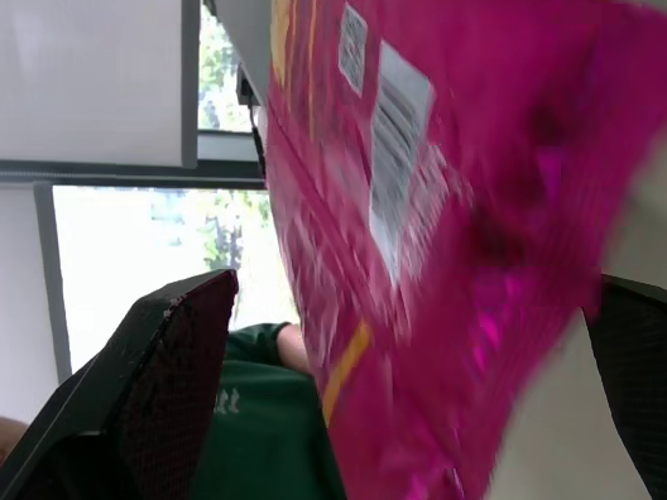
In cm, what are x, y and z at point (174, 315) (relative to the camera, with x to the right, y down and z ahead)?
(-2.2, 0.9, 7.2)

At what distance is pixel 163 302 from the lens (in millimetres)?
75

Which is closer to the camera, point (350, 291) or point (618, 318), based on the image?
point (618, 318)

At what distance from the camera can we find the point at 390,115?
10.3 cm

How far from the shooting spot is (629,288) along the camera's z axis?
80 millimetres

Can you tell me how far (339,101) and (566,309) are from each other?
79 mm

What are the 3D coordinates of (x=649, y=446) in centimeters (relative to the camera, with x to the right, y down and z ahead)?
(5.2, 3.2, 7.8)

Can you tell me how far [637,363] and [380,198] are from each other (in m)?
0.060

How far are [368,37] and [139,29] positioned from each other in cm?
92.1

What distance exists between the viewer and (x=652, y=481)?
0.079 m

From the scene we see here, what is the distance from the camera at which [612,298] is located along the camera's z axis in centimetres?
8.2

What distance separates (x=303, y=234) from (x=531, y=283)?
10.5 centimetres

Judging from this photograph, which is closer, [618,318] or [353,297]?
[618,318]

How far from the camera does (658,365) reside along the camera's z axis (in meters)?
0.074

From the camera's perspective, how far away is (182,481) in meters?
0.084

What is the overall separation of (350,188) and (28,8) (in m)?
0.969

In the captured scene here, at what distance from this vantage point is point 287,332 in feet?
2.660

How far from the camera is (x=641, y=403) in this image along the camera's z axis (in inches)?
3.11

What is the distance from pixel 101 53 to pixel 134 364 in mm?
990

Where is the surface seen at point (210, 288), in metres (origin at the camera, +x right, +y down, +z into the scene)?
(-0.020, 0.006, 0.082)
